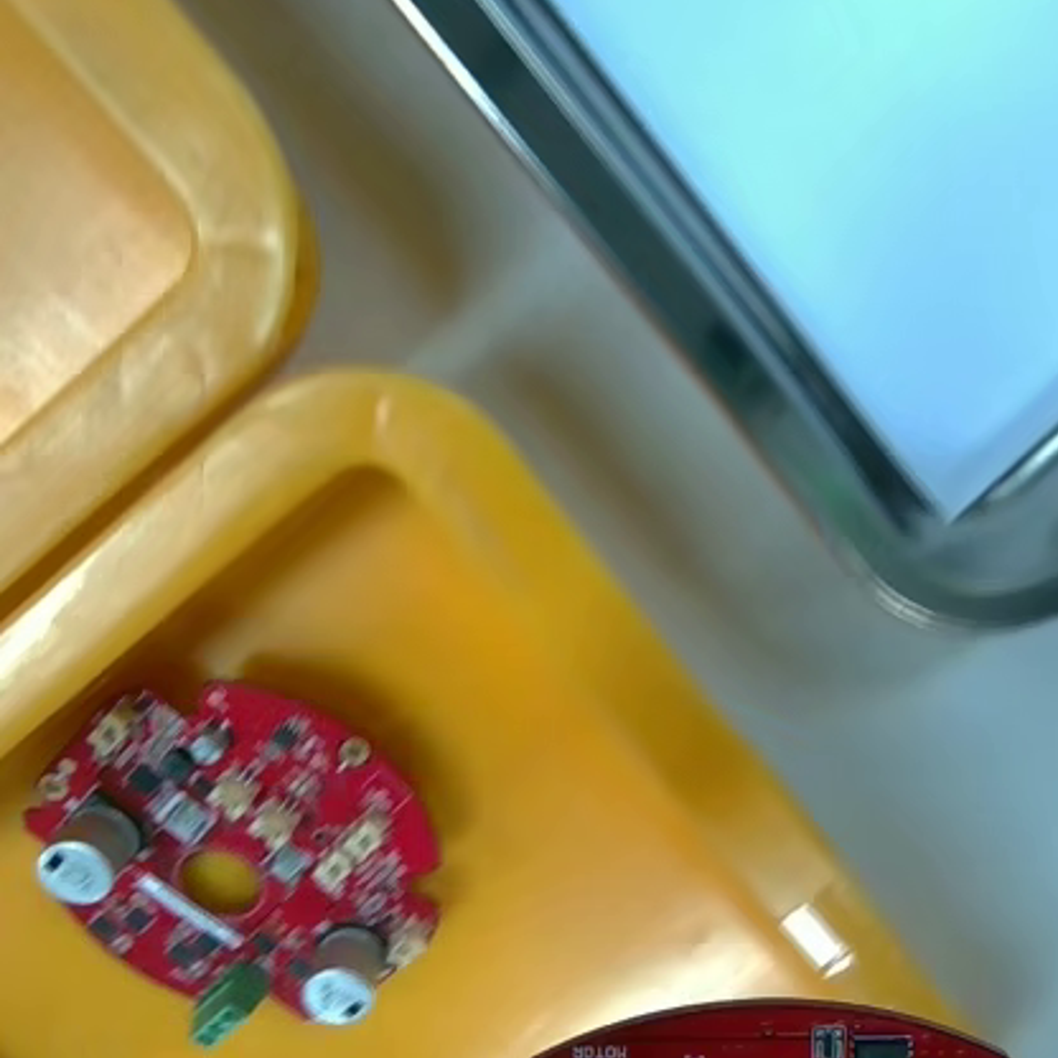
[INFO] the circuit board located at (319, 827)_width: 8.6 centimeters
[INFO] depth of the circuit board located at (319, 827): 22.4 centimeters
